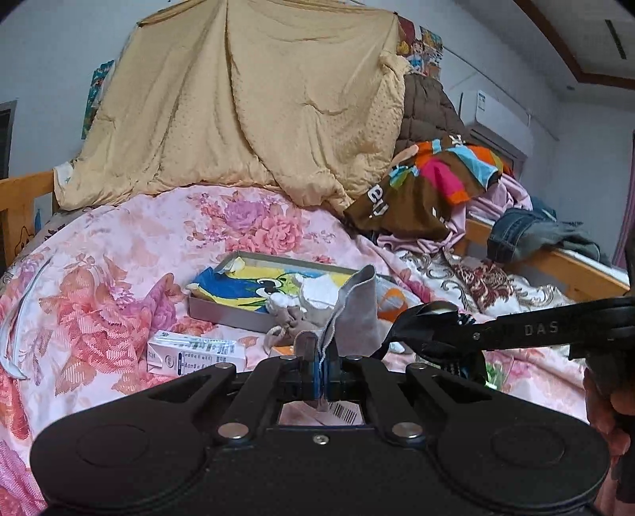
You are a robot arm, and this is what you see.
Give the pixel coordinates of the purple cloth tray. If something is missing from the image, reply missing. missing
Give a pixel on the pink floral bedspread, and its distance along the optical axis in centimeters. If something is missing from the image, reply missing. (131, 254), 45 cm
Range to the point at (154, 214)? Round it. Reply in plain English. 66 cm or so.
